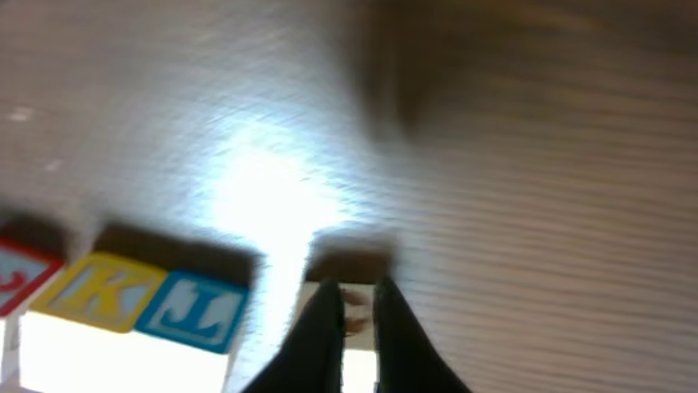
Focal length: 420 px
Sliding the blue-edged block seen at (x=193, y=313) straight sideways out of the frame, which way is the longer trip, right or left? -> Right.
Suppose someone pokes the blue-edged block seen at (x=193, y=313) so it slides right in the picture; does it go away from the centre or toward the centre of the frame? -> Toward the centre.
